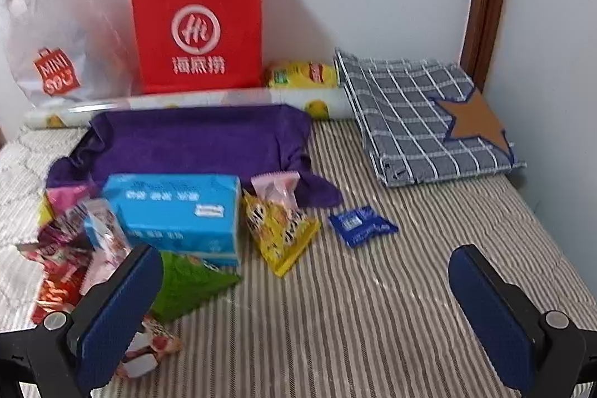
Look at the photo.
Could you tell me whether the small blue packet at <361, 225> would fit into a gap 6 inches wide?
yes
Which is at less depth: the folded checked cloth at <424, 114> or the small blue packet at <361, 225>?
small blue packet
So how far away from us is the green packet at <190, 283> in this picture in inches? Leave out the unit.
10.3
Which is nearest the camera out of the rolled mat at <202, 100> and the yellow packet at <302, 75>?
rolled mat
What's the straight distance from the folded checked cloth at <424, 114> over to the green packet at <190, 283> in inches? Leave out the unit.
17.7
